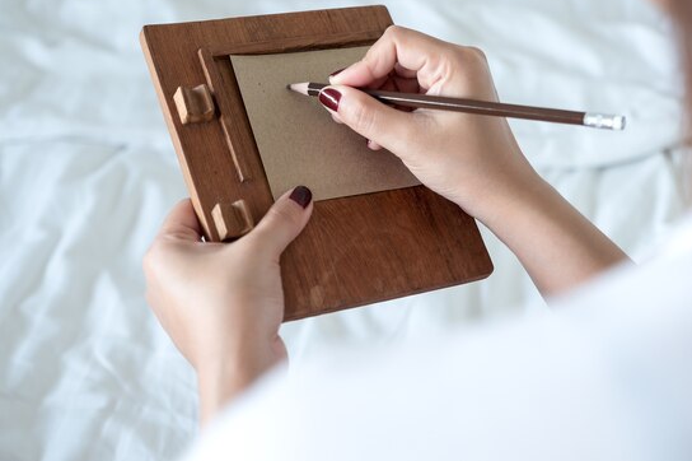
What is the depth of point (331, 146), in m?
0.74
